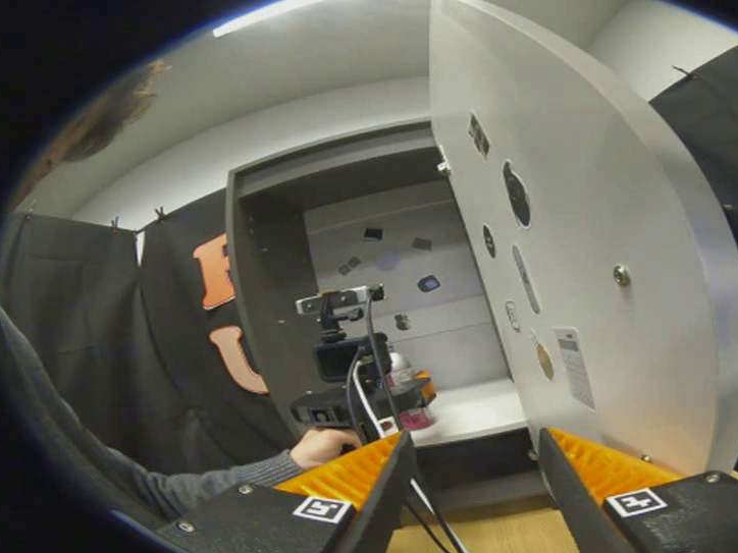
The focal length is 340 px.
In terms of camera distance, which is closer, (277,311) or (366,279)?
(277,311)

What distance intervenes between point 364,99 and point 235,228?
140.7 cm

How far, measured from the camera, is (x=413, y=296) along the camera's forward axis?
0.883 metres

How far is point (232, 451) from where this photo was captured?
2.916 feet

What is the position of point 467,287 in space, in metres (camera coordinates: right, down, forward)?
(0.268, 0.034, 0.861)

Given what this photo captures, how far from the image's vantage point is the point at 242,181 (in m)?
0.586

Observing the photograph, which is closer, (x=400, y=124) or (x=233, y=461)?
(x=400, y=124)

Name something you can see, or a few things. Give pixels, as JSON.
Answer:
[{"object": "bottle", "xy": [401, 371]}, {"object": "grey sleeve", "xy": [150, 485]}, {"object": "cabinet door", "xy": [619, 271]}, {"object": "cable", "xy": [457, 541]}]

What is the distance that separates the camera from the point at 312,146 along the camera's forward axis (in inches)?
22.24

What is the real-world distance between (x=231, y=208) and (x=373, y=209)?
17.50 inches

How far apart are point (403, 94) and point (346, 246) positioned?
47.28 inches

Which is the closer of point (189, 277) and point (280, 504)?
point (280, 504)

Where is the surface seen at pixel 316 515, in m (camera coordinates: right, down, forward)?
(-0.021, 0.071, 0.066)

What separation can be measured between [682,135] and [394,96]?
1376mm

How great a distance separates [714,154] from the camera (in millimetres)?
499

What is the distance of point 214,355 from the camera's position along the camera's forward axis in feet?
3.184

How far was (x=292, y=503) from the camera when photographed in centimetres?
7.2

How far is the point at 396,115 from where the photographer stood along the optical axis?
1.479m
